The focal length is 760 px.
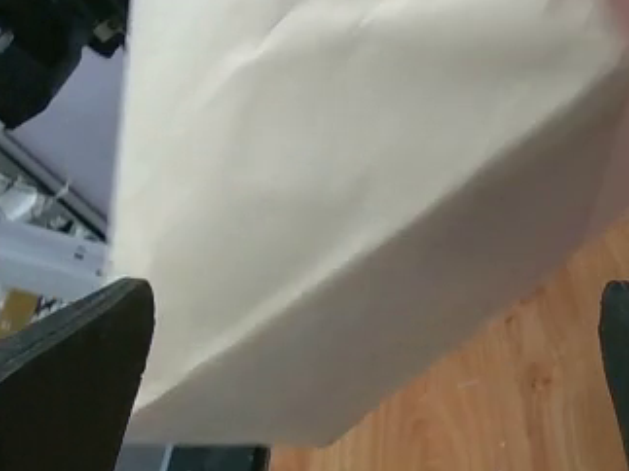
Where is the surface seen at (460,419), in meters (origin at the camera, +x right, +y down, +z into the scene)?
(0.117, 0.146, 0.600)

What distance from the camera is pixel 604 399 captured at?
52.4cm

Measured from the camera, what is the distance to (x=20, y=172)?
1.050m

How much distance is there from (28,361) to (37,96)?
529mm

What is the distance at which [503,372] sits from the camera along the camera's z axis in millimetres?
602

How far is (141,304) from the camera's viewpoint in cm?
15.1

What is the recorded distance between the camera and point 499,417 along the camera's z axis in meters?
0.577

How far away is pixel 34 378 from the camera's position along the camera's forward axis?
0.109 metres

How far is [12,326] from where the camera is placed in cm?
300.3

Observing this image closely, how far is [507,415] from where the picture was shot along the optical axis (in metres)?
0.572

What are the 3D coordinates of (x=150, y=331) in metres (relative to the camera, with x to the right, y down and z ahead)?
(-0.032, 0.019, 0.157)

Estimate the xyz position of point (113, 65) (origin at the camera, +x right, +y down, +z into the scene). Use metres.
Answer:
(-0.246, -0.212, 0.964)

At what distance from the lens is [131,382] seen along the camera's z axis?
0.145m
